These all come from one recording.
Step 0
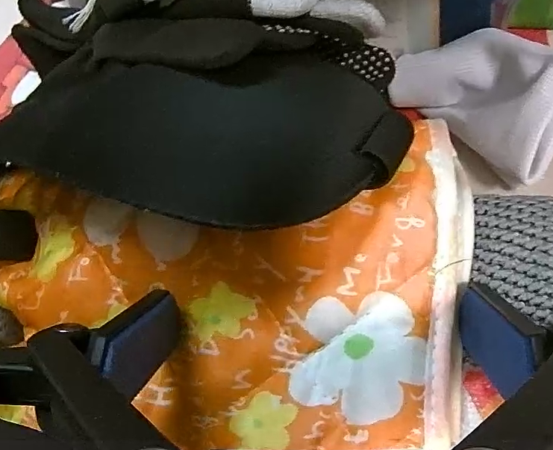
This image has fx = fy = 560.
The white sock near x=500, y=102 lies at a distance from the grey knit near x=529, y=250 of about 0.08 meters.
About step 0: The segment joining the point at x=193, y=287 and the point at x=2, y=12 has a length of 0.44 meters.
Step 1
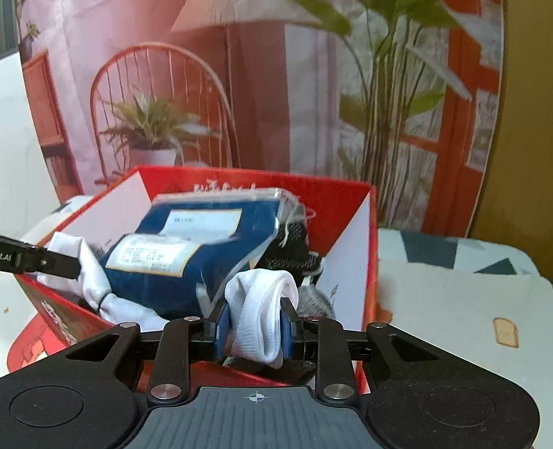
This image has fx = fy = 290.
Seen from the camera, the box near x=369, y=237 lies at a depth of 0.24 meters.
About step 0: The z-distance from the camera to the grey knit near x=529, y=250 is 0.14 meters.
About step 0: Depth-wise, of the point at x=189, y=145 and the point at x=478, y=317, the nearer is the point at x=478, y=317.
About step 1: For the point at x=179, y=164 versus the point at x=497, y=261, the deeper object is the point at x=179, y=164.
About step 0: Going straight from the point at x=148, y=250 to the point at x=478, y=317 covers 0.10 meters.
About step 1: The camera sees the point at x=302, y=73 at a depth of 0.49 meters.
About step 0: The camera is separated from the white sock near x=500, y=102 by 0.20 meters.
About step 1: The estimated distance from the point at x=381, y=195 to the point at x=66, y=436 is 0.61 meters.
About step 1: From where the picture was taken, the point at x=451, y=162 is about 0.49 meters away.
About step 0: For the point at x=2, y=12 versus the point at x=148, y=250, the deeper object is the point at x=2, y=12.
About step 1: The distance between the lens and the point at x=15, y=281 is 0.37 meters.
